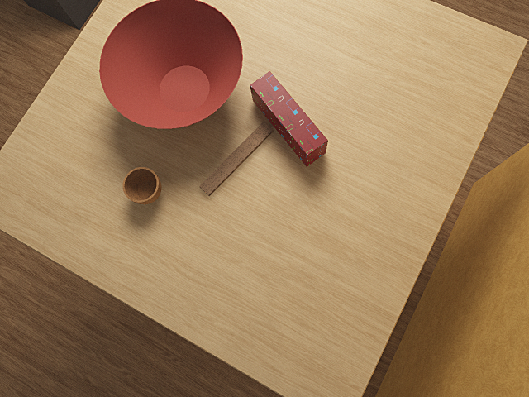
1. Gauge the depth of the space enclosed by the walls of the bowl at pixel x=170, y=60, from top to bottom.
0.106 meters
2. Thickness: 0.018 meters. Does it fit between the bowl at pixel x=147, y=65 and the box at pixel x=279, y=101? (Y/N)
Y
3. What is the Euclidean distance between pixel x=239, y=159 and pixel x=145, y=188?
0.184 meters
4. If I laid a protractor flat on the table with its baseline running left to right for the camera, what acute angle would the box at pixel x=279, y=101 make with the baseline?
53°
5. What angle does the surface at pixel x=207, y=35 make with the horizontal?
53°
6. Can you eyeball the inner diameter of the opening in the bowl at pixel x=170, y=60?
0.253 meters
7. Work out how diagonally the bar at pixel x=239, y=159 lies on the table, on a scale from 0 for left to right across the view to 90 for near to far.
46°
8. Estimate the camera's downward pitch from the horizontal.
76°
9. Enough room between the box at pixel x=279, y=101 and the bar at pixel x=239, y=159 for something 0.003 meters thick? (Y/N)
Y
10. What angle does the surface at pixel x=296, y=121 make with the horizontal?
0°
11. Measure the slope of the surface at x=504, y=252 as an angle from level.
90°
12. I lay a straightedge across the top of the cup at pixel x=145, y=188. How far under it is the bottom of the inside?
0.043 meters
